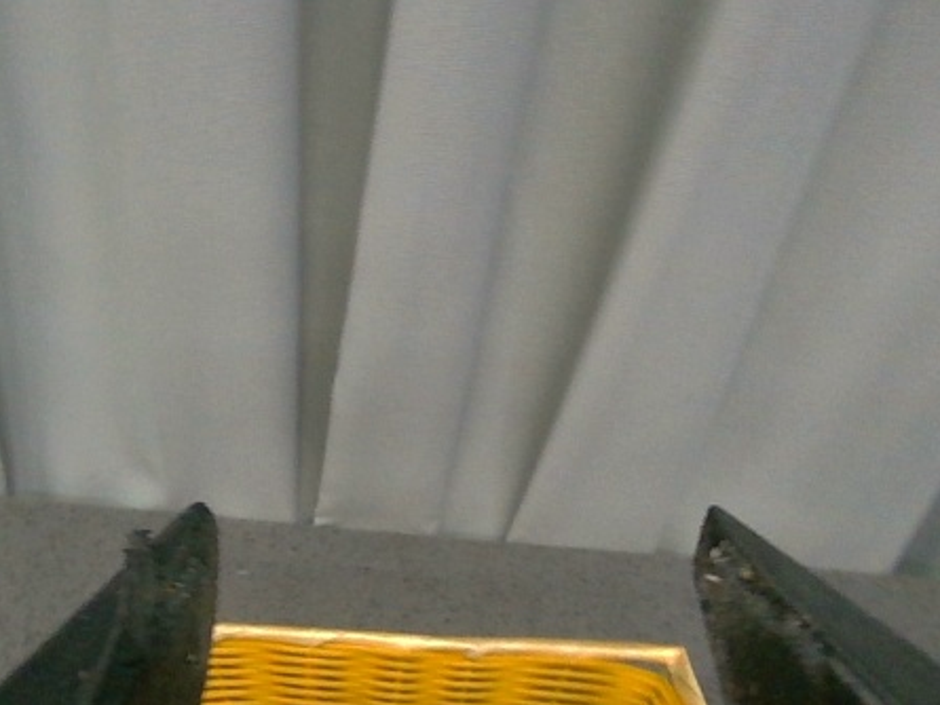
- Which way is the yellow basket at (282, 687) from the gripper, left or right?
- Easy: left.
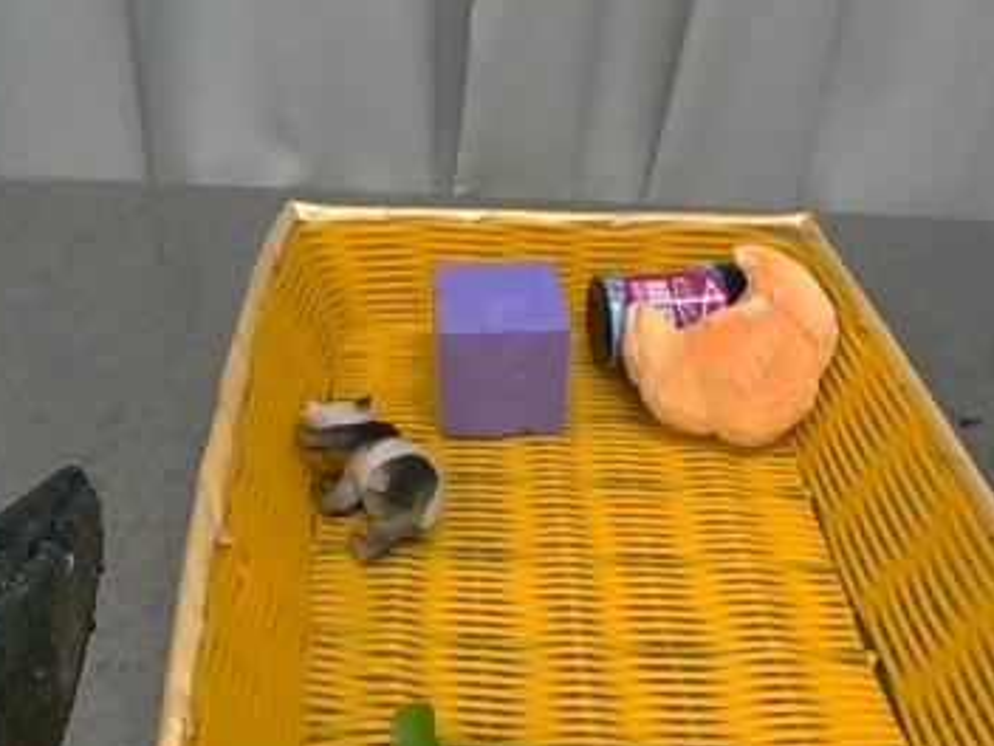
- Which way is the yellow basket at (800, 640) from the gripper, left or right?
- Easy: right.
